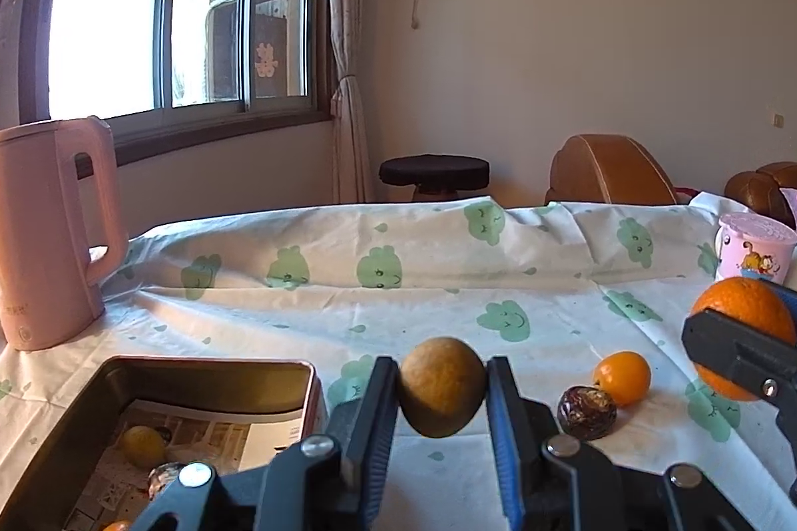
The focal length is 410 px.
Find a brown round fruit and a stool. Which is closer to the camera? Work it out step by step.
Brown round fruit: pixel (443, 386), depth ≈ 10.4 cm
Stool: pixel (435, 174), depth ≈ 202.0 cm
Depths: 10.4 < 202.0
Closer to the camera: brown round fruit
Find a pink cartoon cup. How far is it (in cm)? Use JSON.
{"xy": [756, 251], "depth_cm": 32.8}
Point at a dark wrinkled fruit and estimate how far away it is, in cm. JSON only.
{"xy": [588, 412], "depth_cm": 21.0}
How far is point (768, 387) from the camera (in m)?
0.08
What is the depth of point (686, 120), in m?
2.11
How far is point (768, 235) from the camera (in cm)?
32.8
